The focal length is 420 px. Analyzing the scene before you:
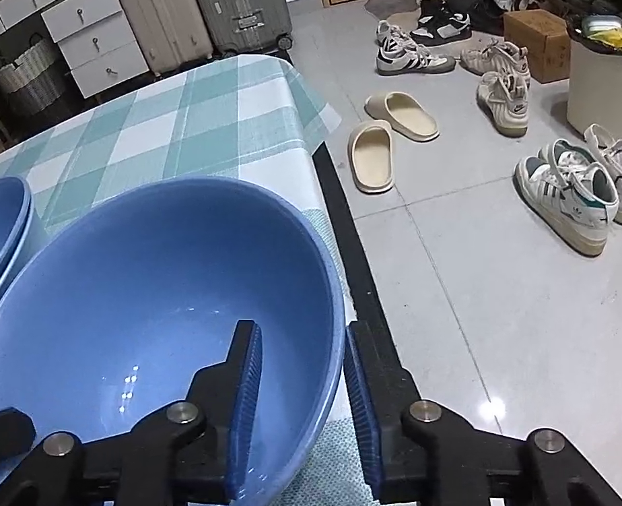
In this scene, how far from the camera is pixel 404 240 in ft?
2.927

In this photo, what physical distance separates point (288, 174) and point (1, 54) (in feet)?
7.417

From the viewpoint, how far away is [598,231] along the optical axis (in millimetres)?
699

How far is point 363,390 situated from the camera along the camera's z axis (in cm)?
8.6

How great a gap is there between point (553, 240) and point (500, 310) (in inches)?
9.00

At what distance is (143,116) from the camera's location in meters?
0.489

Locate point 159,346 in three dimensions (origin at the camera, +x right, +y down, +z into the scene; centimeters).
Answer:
(-7.7, 4.8, 19.6)

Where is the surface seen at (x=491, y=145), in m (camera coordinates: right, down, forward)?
(0.499, -0.291, 1.034)

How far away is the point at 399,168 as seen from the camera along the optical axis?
1048mm

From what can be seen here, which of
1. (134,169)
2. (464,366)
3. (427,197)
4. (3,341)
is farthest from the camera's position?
(427,197)

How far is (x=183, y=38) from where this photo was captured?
165.3 centimetres

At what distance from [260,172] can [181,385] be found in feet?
0.707

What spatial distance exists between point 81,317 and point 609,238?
3.234ft

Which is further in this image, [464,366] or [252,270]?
[464,366]

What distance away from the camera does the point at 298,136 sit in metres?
0.378

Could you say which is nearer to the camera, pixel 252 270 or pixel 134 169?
pixel 252 270

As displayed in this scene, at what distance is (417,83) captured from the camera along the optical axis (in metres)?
1.310

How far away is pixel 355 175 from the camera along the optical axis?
103.7 cm

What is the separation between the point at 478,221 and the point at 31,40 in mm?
2221

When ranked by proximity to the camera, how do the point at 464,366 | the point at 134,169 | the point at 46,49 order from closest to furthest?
the point at 134,169 < the point at 464,366 < the point at 46,49

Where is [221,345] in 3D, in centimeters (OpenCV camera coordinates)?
(-4.2, 4.4, 19.1)

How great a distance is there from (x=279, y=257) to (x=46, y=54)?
86.03 inches

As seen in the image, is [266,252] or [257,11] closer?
[266,252]
